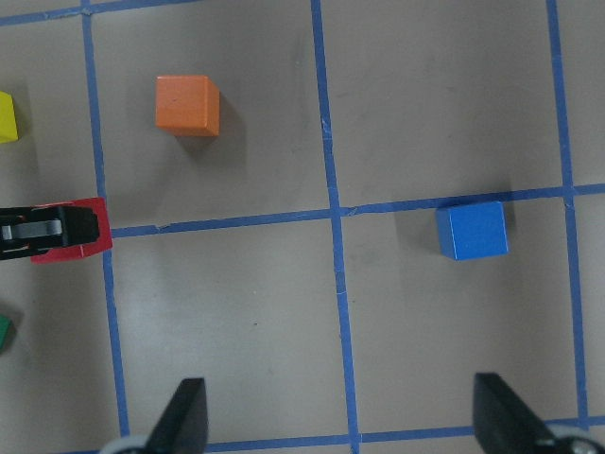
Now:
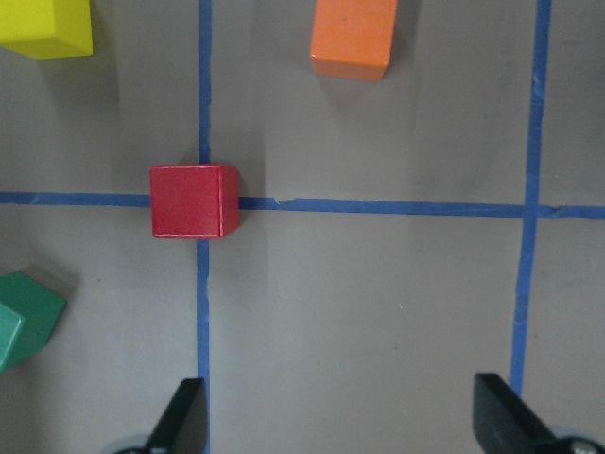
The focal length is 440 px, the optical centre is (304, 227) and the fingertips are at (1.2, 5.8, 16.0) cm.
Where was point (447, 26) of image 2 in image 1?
[259, 93]
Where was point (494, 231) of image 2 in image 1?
[312, 229]
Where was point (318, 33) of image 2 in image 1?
[159, 111]
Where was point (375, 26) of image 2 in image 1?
[194, 102]
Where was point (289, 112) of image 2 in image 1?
[158, 163]
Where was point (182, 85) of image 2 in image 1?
[82, 153]
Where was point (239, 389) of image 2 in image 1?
[145, 371]
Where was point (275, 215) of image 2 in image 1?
[157, 237]
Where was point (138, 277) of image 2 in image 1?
[62, 296]
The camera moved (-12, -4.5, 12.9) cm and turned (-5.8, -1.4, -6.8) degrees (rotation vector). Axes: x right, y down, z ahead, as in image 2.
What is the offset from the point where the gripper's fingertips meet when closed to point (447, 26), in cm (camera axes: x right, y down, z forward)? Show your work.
Same point in image 1: (259, 93)
Lens distortion: small
Without the rotation = (259, 93) rotated by (5.8, 1.4, 6.8) degrees = (288, 39)
Disparity in x = 288 - 447 = -159 px
Pixels from centre = 288 - 304 = -16 px
Depth = (focal length * move right - pixels from centre * move ahead) / disparity = (440 * (-12) - (-16) * 12.9) / (-159) = (-5280 - (-206.4)) / (-159) = -5073.6 / (-159) = 31.9 cm
Right of the camera = (x - centre x) * depth / focal length = (447 - 304) * 31.9 / 440 = 10.4 cm
Down from the camera = (y - centre y) * depth / focal length = (26 - 227) * 31.9 / 440 = -14.6 cm
From the fingertips = (right, down, depth) - fingertips = (10.4, -14.6, 31.9) - (1.2, 5.8, 16.0) = (9.2, -20.4, 15.9) cm
Between the fingers? no
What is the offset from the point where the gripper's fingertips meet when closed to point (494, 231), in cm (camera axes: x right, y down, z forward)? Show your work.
Same point in image 1: (312, 229)
Lens distortion: small
Without the rotation = (312, 229) rotated by (5.8, 1.4, 6.8) degrees = (325, 186)
Disparity in x = 325 - 494 = -169 px
Pixels from centre = 325 - 304 = 21 px
Depth = (focal length * move right - pixels from centre * move ahead) / disparity = (440 * (-12) - 21 * 12.9) / (-169) = (-5280 - 270.9) / (-169) = -5550.9 / (-169) = 32.8 cm
Right of the camera = (x - centre x) * depth / focal length = (494 - 304) * 32.8 / 440 = 14.2 cm
Down from the camera = (y - centre y) * depth / focal length = (231 - 227) * 32.8 / 440 = 0.3 cm
From the fingertips = (right, down, depth) - fingertips = (14.2, 0.3, 32.8) - (1.2, 5.8, 16.0) = (13.0, -5.5, 16.8) cm
Between the fingers? no
